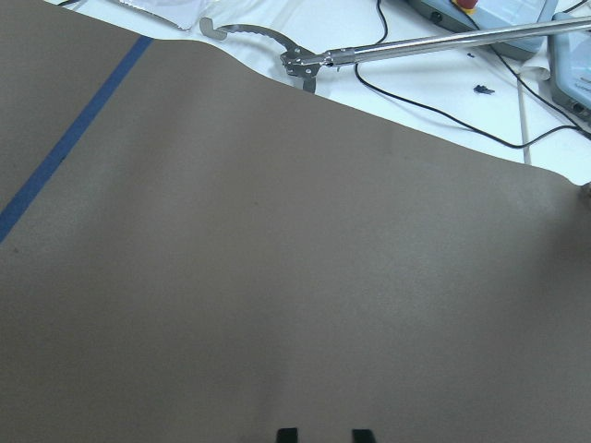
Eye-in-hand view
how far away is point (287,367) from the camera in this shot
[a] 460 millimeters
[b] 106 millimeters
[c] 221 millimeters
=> [c]
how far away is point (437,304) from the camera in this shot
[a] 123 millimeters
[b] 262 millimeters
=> [b]
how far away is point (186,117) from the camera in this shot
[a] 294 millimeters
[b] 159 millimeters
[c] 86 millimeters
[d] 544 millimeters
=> [a]
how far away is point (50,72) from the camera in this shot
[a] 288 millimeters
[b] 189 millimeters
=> [a]
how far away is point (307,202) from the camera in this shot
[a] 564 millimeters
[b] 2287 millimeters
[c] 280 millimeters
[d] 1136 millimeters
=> [c]
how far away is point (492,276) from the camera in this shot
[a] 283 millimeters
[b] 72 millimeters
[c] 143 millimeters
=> [a]
